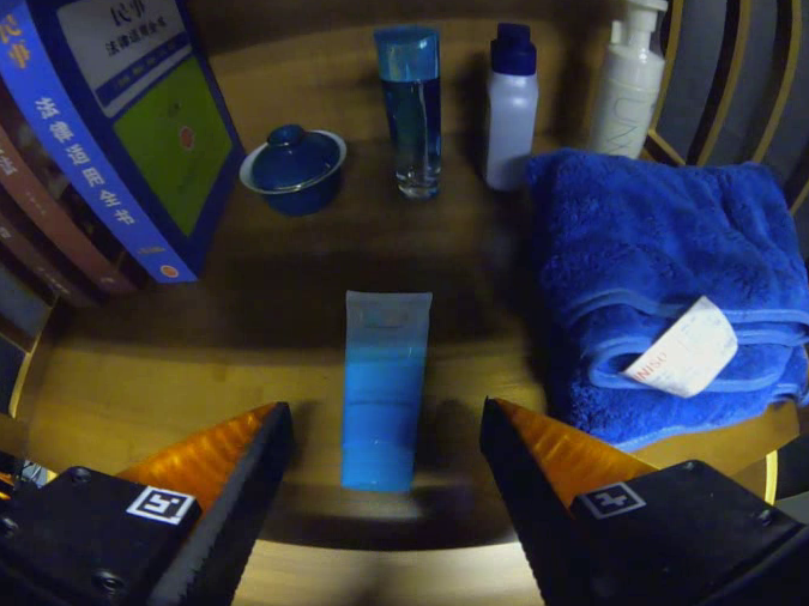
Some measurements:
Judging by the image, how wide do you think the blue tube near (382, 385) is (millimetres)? about 37 millimetres
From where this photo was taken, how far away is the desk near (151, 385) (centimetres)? about 19.4 centimetres
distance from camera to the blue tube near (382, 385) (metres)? about 0.177 metres
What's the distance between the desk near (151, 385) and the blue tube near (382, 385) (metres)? about 0.142 metres
